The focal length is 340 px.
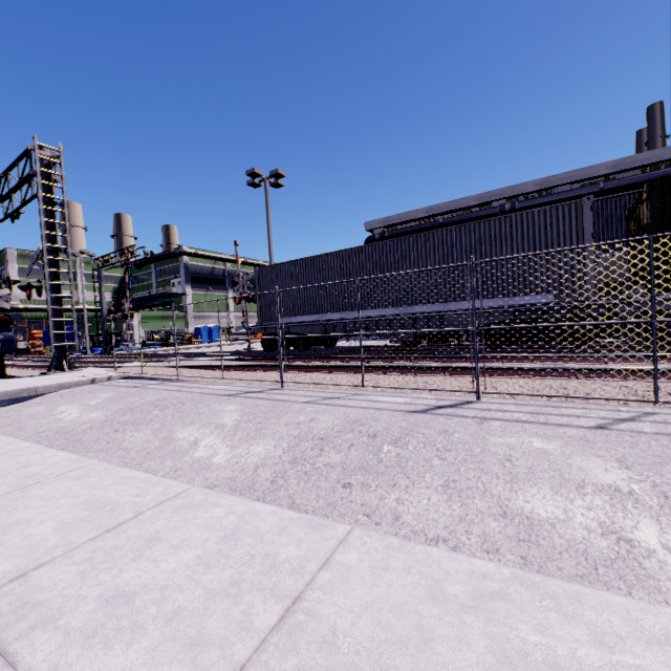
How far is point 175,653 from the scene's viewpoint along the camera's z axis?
48.1 inches

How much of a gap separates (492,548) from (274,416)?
344 centimetres

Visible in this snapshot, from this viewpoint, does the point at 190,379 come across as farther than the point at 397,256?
No

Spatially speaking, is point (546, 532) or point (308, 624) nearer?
point (308, 624)

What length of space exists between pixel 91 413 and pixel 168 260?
53204 millimetres

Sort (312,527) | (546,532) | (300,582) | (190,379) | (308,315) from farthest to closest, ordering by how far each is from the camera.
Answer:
1. (308,315)
2. (190,379)
3. (546,532)
4. (312,527)
5. (300,582)

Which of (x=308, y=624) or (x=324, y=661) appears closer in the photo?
(x=324, y=661)

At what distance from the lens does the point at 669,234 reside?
403 centimetres

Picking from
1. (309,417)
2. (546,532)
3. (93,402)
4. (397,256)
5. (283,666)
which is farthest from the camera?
(397,256)

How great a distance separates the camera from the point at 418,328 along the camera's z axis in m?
11.3

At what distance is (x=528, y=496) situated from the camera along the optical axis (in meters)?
2.73

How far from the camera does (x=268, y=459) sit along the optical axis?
13.2 feet

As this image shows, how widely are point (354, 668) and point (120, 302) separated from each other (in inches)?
2597

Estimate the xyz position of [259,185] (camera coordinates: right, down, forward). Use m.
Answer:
(-4.42, -8.74, 19.50)

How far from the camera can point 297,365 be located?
8820 millimetres

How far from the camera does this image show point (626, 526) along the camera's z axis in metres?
2.33

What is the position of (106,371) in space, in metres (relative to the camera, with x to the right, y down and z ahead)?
(-8.80, 1.39, 12.89)

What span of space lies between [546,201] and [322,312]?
759 inches

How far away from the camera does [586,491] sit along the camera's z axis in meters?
2.66

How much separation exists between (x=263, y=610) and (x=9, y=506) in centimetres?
230

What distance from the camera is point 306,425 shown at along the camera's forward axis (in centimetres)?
459

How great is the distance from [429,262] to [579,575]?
9.89 m

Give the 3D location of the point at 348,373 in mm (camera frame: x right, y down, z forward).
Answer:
(305, 891, 7812)
